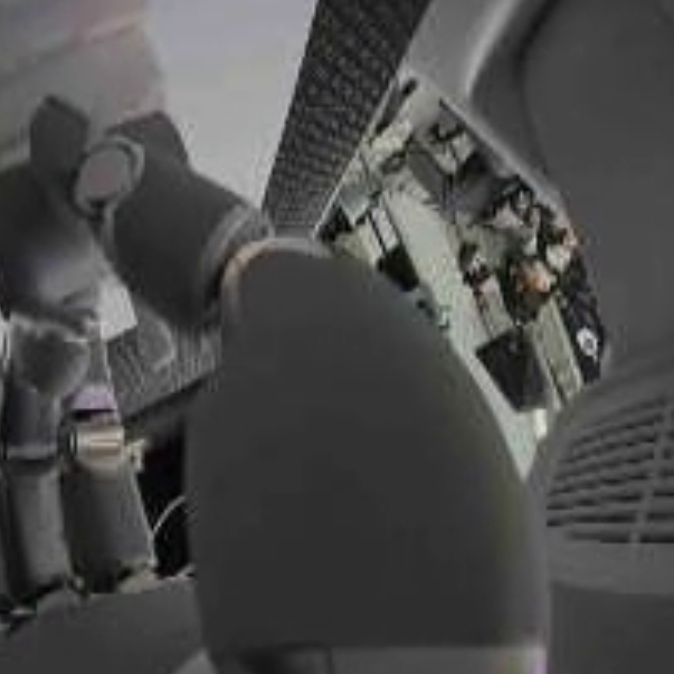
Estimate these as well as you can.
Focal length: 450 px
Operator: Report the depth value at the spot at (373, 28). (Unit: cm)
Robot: 19.1cm
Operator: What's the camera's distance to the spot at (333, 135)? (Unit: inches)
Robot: 10.2in
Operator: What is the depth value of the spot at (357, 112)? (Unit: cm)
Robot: 25.3cm
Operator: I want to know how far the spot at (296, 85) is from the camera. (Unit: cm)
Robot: 19.2cm
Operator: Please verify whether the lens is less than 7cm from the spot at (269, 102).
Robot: nope
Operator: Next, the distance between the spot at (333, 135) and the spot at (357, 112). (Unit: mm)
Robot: 18mm
